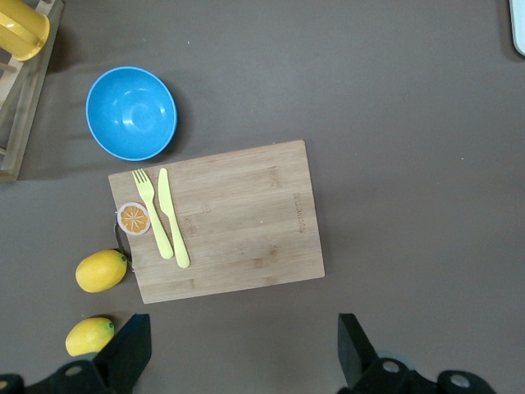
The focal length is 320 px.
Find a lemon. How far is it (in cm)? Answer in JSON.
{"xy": [101, 270], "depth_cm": 52.0}
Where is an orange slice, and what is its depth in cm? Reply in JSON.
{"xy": [132, 215], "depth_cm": 53.4}
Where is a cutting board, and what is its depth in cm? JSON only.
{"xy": [243, 203], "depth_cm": 52.7}
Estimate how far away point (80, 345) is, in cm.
54.5
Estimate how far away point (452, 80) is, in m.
0.493
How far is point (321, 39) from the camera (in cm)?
48.8
